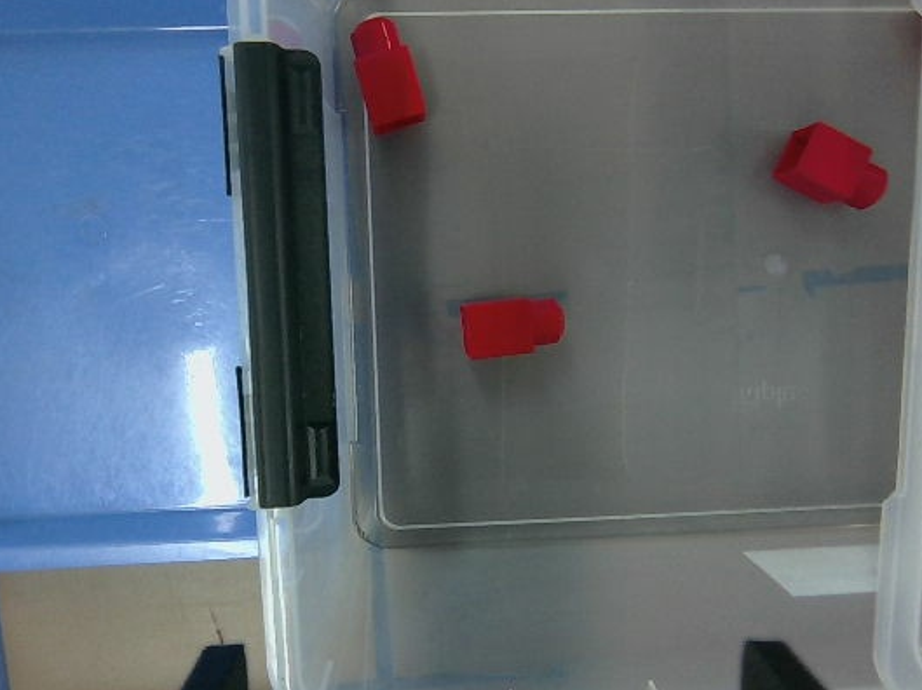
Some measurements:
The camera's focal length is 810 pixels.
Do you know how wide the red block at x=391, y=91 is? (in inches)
About 1.2 inches

